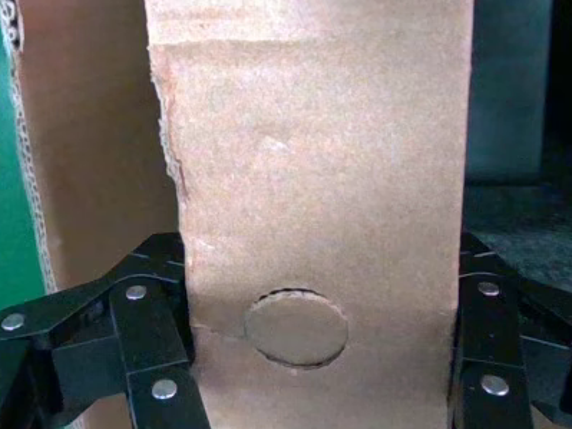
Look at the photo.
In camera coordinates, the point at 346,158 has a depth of 0.11 m.
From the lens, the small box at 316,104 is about 0.11 m away.
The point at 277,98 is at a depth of 0.11 m.
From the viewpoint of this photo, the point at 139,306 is 0.12 m away.
